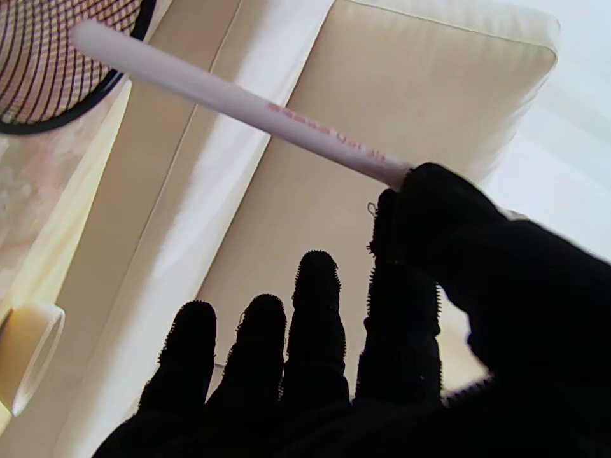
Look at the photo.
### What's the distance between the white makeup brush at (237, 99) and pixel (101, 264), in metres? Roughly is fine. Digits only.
0.30

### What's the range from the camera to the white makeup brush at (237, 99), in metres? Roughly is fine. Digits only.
0.10

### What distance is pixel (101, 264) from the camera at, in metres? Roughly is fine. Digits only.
0.33

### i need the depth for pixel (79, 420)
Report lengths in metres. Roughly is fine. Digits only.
0.35

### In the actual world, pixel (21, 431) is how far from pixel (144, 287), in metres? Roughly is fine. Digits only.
0.22

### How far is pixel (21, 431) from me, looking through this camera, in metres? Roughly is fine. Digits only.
0.36

